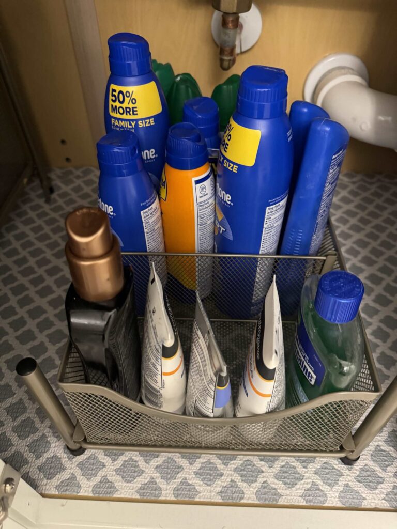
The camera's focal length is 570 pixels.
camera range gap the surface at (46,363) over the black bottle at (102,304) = 18.8 cm.
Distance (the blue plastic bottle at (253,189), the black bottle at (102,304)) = 16.3 cm.
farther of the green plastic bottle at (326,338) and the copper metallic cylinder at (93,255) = The green plastic bottle.
